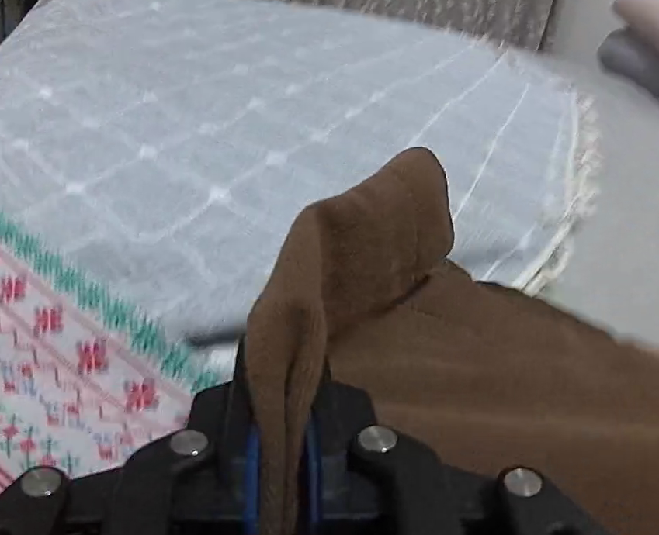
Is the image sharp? No, it is rather soft and grainy, with some blur.
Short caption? Gripper holding brown fabric
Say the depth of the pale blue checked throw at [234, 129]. Roughly 380 mm.
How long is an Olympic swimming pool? An Olympic swimming pool is 50 metres long.
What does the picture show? A black gripper pinches a fold of brown fabric in front of a pale cloth with a grid pattern and a colourful patterned textile.
